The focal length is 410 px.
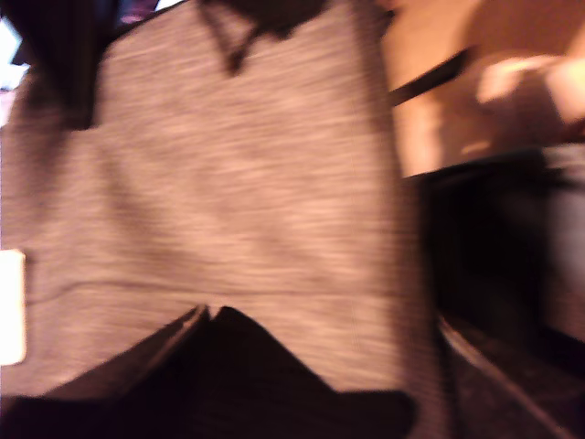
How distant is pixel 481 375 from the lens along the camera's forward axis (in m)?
0.095

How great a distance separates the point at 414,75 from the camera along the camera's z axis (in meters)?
0.455

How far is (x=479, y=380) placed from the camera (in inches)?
3.77

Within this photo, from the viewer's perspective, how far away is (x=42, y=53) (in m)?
0.151

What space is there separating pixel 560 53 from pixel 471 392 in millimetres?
304

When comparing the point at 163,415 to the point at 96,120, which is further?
the point at 96,120

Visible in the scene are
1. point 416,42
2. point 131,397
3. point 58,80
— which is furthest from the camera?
point 416,42

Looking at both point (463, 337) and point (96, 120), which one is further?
point (96, 120)

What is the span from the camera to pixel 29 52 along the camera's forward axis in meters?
0.148

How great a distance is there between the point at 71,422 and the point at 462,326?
0.091 meters

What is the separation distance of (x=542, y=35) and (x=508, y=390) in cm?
33.8

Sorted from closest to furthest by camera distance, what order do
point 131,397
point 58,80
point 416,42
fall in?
point 131,397 → point 58,80 → point 416,42

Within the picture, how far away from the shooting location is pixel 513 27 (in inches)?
14.00

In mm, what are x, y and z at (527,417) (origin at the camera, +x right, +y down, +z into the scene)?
(44, 37, 79)

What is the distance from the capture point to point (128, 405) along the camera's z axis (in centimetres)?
8.6

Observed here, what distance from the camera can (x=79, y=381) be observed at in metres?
0.086

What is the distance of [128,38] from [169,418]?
0.142 m

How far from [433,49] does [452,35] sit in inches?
0.89

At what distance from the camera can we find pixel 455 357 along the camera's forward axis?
0.107m

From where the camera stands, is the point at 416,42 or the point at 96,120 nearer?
the point at 96,120

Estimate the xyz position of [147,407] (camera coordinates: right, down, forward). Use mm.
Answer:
(-34, 41, 94)

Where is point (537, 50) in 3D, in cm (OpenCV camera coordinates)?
(18.6, -13.5, 32.3)

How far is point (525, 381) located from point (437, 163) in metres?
0.309
